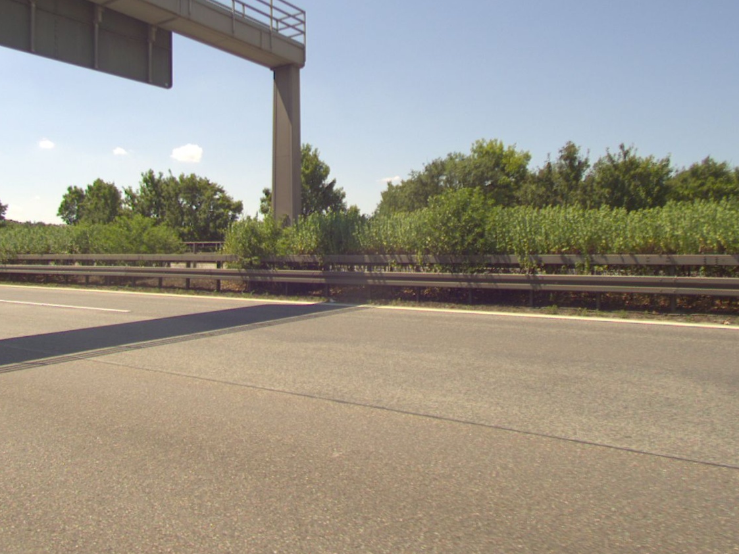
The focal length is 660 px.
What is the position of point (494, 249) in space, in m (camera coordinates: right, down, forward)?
(2.67, -0.60, 14.64)

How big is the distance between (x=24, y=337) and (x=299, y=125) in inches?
421

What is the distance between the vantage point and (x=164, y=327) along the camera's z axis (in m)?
11.7

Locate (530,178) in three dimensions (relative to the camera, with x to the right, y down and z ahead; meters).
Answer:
(8.52, -5.16, 36.14)

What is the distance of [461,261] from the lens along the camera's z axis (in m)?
15.0

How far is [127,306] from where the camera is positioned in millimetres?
16242

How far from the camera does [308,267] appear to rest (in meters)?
17.8

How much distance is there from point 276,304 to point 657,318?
27.0 feet

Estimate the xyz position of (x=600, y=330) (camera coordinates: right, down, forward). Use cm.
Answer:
(364, 81, 1102)

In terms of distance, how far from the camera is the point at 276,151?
18982mm

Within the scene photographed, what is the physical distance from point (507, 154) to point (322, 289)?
2485cm

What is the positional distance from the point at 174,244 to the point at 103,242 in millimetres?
2502

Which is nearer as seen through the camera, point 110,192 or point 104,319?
point 104,319

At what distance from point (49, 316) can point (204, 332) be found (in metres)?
5.22

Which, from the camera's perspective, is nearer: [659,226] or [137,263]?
[659,226]

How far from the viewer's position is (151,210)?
174ft

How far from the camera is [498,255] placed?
1461 cm

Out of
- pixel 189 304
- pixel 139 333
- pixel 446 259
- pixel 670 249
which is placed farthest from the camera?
pixel 189 304

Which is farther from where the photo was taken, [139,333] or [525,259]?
[525,259]

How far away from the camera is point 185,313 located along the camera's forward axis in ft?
46.7

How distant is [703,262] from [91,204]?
5561cm

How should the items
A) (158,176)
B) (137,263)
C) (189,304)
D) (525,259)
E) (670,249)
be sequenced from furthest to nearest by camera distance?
(158,176)
(137,263)
(189,304)
(525,259)
(670,249)

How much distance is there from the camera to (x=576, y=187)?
35.6 meters
